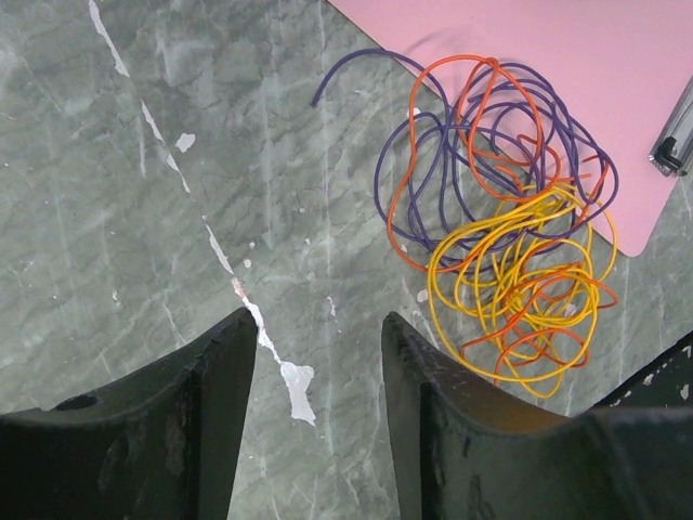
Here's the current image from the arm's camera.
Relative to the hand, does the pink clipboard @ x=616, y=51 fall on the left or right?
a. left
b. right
b
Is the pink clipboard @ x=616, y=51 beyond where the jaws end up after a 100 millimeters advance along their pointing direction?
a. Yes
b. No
a
